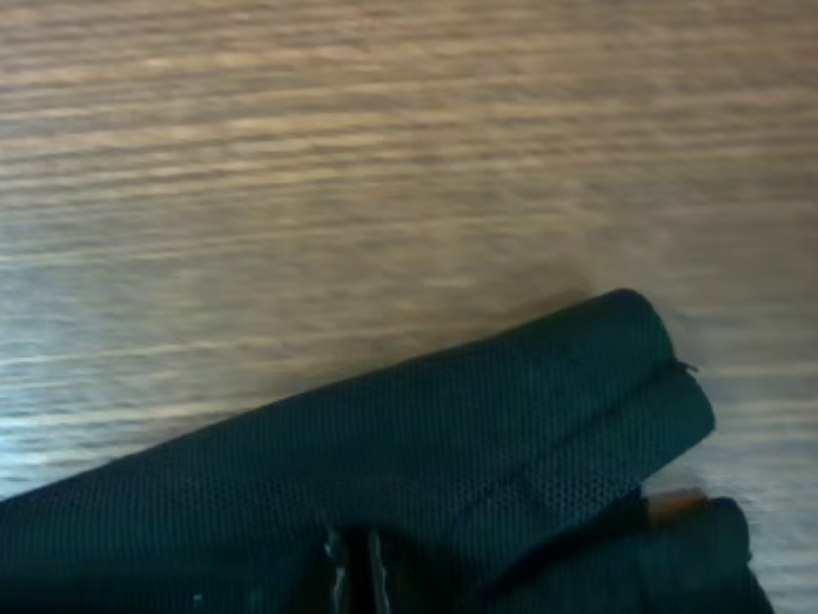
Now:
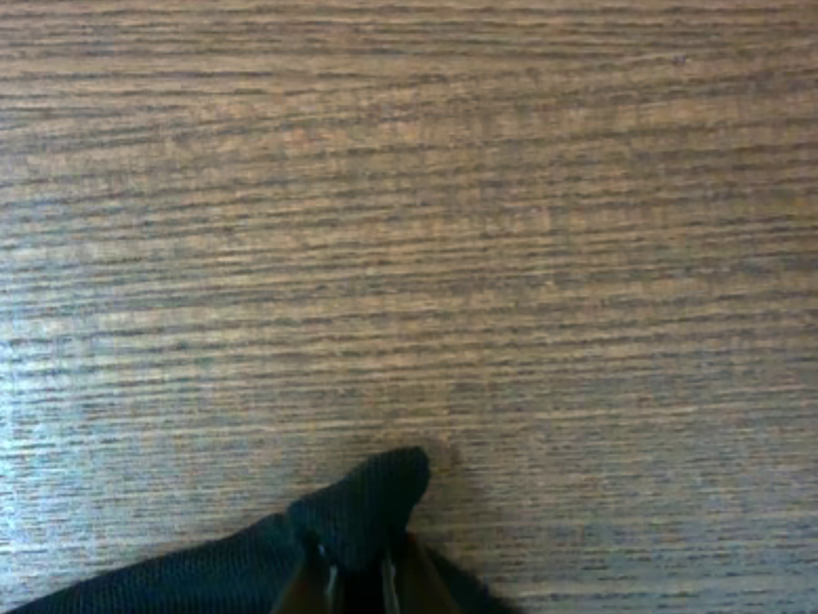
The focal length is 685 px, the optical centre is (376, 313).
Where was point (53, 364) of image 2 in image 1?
[184, 172]
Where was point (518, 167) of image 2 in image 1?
out of view
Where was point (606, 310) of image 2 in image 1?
[722, 118]
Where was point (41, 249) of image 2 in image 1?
[169, 61]
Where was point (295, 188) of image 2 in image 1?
[422, 5]
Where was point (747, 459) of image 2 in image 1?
out of view
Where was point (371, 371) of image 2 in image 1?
[502, 174]
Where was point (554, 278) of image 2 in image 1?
[671, 89]
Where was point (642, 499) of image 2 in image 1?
[764, 291]
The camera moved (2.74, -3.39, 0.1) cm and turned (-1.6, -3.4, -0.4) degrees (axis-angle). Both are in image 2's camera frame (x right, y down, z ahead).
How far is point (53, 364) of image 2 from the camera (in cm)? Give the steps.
In image 1: (184, 172)
Lens distortion: small
Corrected for the turn = (184, 172) rotated by (1.6, 3.4, 0.4) degrees = (227, 153)
Shift in y = 153 - 364 = -211 px
Pixels from centre = 153 - 313 = -160 px
Depth = (focal length × move down - pixels from centre × move ahead) / shift = (685 × (-3.39) - (-160) × 0.1) / (-211) = (-2322.15 - (-16)) / (-211) = -2306.15 / (-211) = 10.9 cm
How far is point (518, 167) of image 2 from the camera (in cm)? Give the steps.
In image 1: out of view, so can't triangulate
Depth ≈ 10.7 cm
